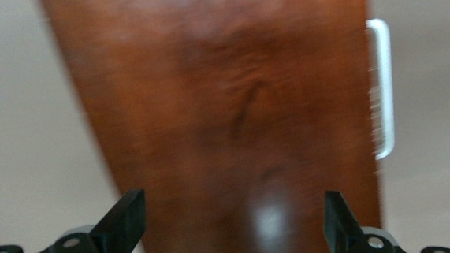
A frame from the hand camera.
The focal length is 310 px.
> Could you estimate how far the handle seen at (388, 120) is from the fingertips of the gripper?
approximately 42.3 cm
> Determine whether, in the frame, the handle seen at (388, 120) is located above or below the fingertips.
above
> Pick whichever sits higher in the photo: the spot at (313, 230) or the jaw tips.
the jaw tips
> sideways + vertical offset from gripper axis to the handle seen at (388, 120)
right 23.6 cm and down 3.3 cm
